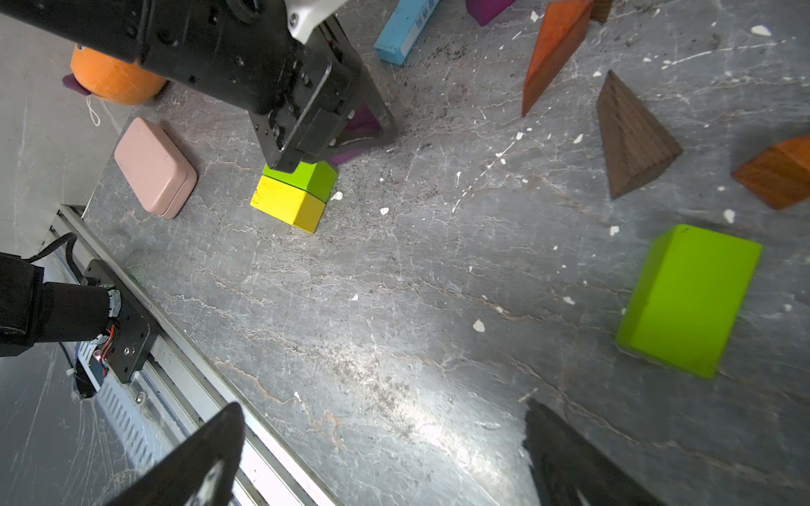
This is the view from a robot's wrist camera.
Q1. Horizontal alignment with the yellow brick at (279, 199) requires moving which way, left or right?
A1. Left

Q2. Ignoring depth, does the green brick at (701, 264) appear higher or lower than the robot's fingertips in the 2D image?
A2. Higher

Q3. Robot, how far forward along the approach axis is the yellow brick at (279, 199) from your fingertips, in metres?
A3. Approximately 0.180 metres

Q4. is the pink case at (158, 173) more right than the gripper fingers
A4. No

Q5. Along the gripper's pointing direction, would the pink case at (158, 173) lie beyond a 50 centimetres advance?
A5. No

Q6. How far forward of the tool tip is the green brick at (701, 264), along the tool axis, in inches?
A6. Approximately 2.1 inches

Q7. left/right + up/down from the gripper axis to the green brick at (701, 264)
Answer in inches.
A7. 5.6 inches right, 1.0 inches up

